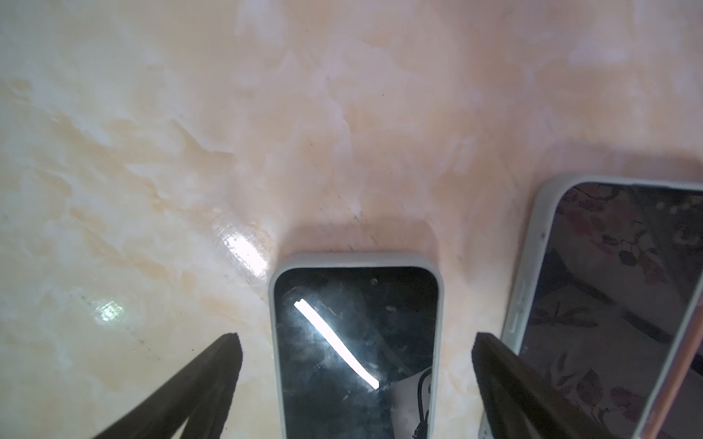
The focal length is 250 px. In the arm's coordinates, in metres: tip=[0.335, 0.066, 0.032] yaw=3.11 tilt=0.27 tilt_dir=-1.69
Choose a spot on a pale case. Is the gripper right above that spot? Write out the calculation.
Pale case: pixel (355, 259)
Spot straight below the gripper: (353, 320)
Offset right in the image: about 0.000 m
Offset up in the image: about 0.027 m
Image right, in the arm's axes = (cos(yaw), sin(yaw)) = (cos(3.11), sin(3.11)) = (-1.000, 0.032)
Image up, in the arm's axes = (-sin(yaw), cos(yaw)) = (-0.032, -1.000)
Move = offset right * image right + offset up * image up = 0.000 * (-1.000, 0.032) + 0.027 * (-0.032, -1.000) = (-0.001, -0.027) m
Goal = tip + move = (0.335, 0.066) + (-0.001, -0.027) = (0.334, 0.039) m
Distance to move = sqrt((-0.001)^2 + (-0.027)^2) = 0.027 m
Lined up (within 0.02 m)? 0.027 >= 0.02, so no
